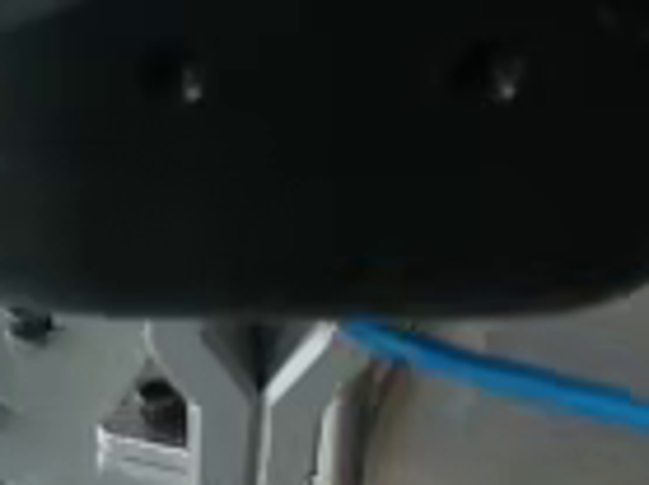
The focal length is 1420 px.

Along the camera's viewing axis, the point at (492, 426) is 29.3 centimeters out.
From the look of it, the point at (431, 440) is 28.8 centimeters from the camera.
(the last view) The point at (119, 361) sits 30.7 centimeters from the camera.
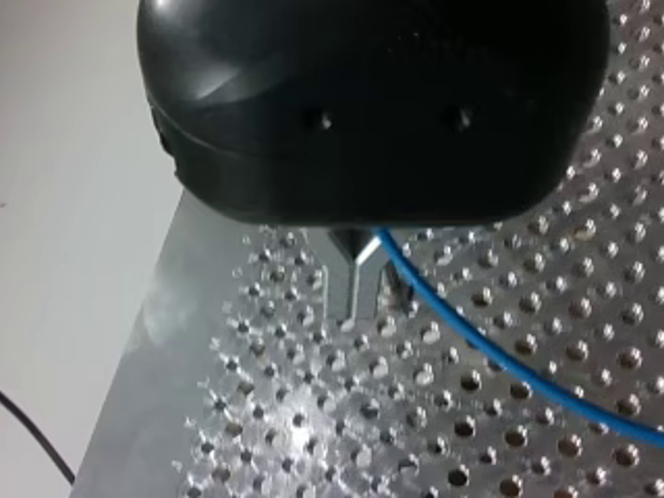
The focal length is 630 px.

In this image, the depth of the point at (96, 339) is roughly 114.2 centimeters.
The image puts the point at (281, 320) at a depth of 30.6 centimeters.
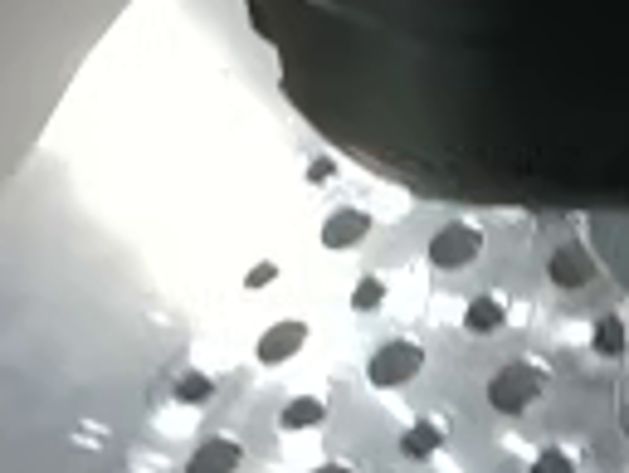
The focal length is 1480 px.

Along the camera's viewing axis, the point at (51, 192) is 26.0 centimeters out.
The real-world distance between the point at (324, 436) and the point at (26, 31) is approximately 149.1 centimeters.
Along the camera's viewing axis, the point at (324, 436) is 20.0 centimeters out.
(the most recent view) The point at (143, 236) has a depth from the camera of 24.2 centimeters.
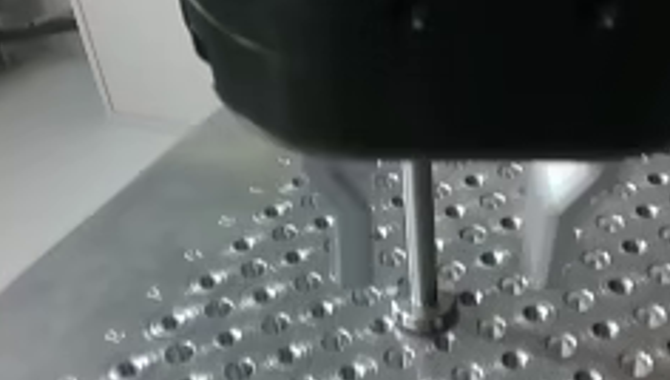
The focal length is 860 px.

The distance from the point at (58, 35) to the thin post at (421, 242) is 204.4 centimeters.
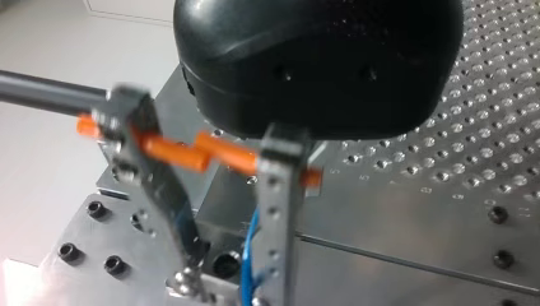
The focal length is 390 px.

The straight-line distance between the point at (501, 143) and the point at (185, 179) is 22.7 centimeters.
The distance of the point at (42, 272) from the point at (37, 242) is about 93.9 centimeters.
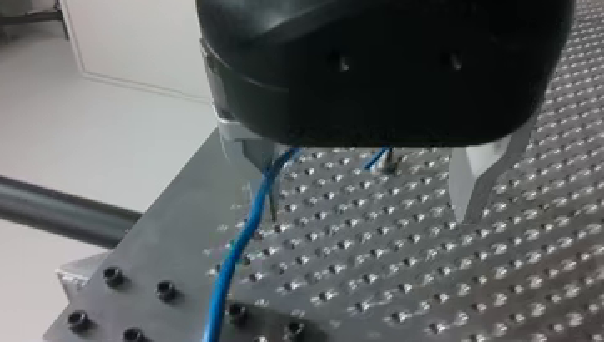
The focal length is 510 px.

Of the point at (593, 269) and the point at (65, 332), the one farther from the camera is the point at (593, 269).
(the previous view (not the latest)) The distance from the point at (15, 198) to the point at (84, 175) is 18.8 centimeters.
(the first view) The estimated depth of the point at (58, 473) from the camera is 27.6 centimeters.
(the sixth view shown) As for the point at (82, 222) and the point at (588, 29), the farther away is the point at (588, 29).
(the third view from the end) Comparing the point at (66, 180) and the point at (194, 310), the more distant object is the point at (66, 180).
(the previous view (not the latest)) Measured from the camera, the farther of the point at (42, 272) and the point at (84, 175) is the point at (84, 175).
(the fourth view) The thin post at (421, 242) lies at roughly 23.4 centimeters from the camera.
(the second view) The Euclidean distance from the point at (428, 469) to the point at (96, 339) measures 100.5 centimeters.
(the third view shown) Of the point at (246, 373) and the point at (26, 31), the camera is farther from the point at (26, 31).
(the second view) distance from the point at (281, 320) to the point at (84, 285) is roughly 101.4 centimeters
